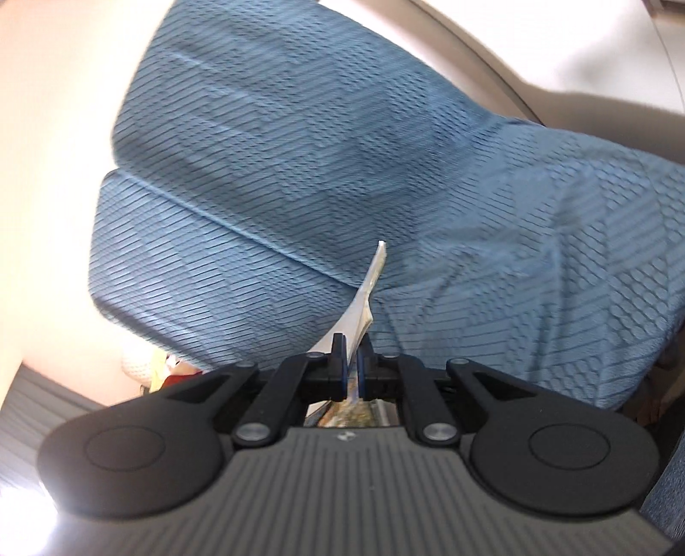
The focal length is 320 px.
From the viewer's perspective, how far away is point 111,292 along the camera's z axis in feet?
1.610

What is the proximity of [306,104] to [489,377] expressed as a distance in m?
0.411

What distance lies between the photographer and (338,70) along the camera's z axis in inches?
14.67

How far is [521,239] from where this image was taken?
30.4 cm

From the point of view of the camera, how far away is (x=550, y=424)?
5.1 cm

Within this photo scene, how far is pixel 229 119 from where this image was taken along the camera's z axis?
15.14 inches

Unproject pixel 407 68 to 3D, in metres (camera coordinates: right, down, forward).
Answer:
(0.082, -0.275, 0.376)

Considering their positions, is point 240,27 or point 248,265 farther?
point 248,265

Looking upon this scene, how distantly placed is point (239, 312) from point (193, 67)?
1.349ft

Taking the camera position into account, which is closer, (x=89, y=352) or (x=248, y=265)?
(x=248, y=265)

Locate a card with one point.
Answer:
(364, 300)

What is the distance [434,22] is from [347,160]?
274mm

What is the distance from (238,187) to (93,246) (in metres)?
0.321

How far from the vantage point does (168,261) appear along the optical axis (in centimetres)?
47.2

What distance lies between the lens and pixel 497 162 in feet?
1.259

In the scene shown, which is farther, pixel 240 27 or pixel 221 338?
pixel 221 338

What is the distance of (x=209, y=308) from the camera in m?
0.527

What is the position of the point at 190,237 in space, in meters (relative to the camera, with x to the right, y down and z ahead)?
(-0.248, -0.046, 0.453)
